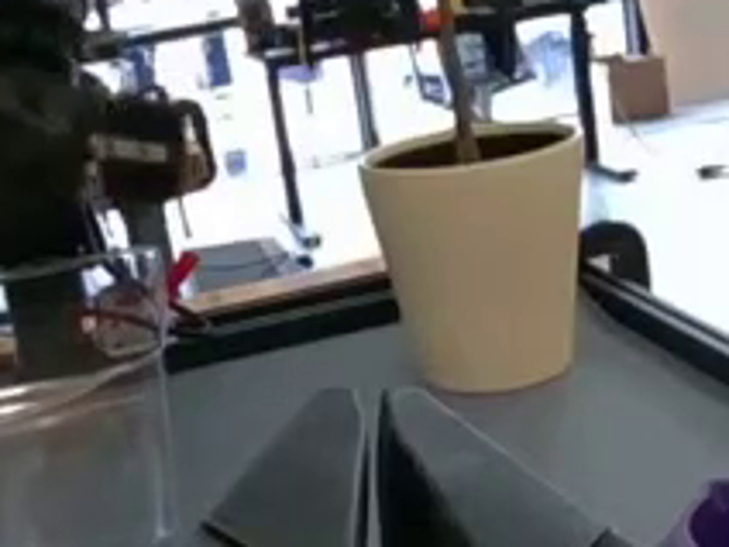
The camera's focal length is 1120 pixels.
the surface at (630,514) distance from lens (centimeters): 52.6
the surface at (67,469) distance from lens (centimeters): 55.0
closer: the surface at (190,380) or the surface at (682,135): surface at (190,380)
